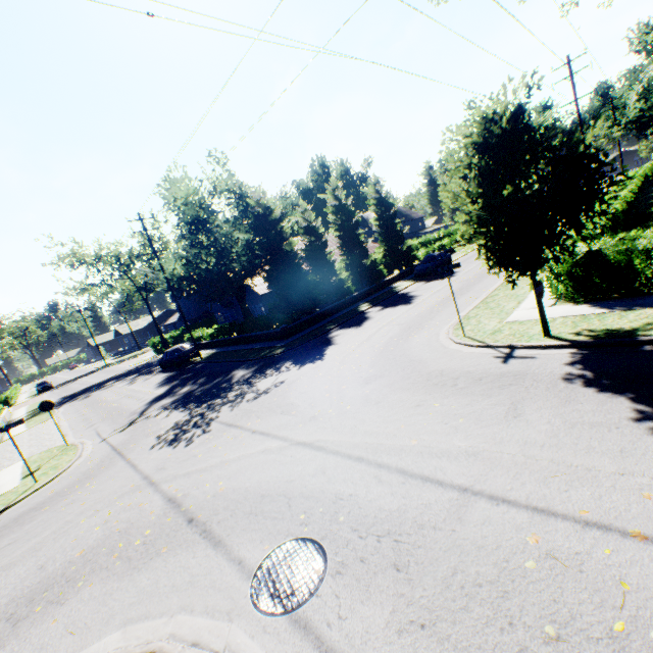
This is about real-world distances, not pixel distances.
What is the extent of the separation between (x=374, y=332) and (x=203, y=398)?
8.74 m

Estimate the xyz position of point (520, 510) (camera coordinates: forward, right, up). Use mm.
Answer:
(4340, 2584, -2448)

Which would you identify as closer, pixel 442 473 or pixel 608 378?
pixel 442 473

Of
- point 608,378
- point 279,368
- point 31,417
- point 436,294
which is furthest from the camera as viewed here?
point 31,417

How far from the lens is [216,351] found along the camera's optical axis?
28188 millimetres

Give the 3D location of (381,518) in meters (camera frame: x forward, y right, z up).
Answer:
(5.00, 0.84, -2.95)

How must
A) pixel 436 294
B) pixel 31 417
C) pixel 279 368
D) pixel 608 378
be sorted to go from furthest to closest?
1. pixel 31 417
2. pixel 436 294
3. pixel 279 368
4. pixel 608 378

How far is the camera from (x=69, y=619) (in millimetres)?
5164

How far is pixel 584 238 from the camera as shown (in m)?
7.25

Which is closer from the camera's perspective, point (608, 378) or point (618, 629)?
point (618, 629)

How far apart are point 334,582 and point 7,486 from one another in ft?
48.8

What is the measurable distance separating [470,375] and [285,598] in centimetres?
636

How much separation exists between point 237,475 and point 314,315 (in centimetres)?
1730

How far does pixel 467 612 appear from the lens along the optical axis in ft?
11.2

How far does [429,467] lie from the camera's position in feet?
18.7

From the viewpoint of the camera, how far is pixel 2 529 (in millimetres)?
9188

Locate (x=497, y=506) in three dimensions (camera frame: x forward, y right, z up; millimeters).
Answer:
(4520, 2366, -2493)

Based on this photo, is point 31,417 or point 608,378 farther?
point 31,417

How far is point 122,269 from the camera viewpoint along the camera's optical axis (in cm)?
4656

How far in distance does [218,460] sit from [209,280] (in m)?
19.4

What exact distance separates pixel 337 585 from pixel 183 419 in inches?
420

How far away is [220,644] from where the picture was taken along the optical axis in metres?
3.98

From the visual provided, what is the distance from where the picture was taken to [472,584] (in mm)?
3676
